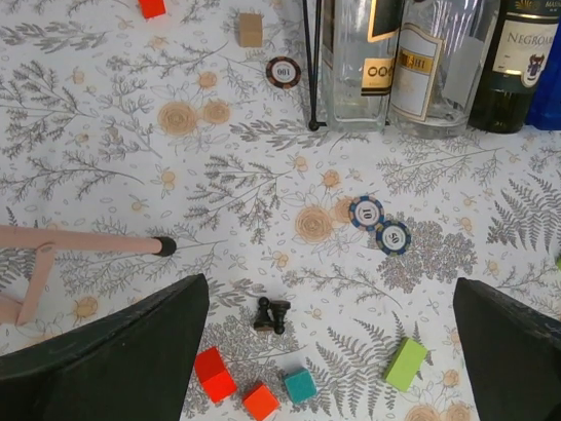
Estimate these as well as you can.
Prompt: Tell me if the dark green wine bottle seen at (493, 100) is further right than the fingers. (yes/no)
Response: Yes.

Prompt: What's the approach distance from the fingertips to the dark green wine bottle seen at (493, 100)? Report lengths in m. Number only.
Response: 0.338

